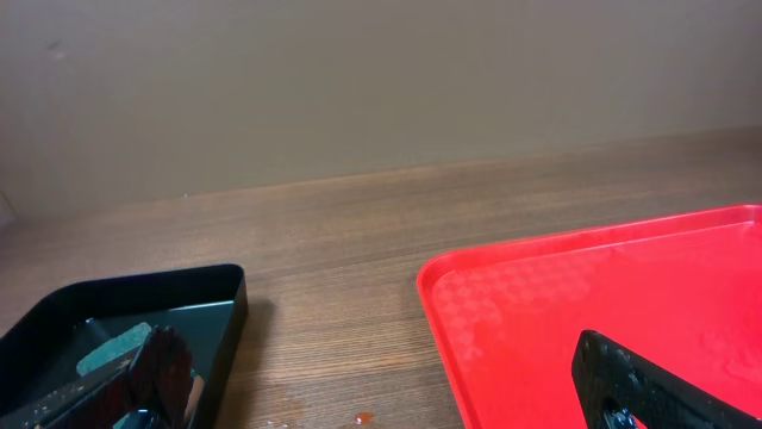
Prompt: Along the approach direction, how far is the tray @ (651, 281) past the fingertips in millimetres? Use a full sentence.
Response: To be level with the tray @ (651, 281), the gripper must still advance 212 mm.

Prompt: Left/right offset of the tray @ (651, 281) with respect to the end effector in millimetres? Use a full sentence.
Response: The side offset from the fingertips to the tray @ (651, 281) works out to 242 mm to the right.

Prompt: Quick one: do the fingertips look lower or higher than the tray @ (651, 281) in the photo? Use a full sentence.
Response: The fingertips are lower in the photo.

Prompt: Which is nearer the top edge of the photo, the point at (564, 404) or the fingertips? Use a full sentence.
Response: The fingertips are nearer the top of the photo than the point at (564, 404).

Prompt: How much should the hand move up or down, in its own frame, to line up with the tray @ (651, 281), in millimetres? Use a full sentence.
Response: The TCP, moving up or down in the gripper's own frame to center on the tray @ (651, 281), needs to go 132 mm down.

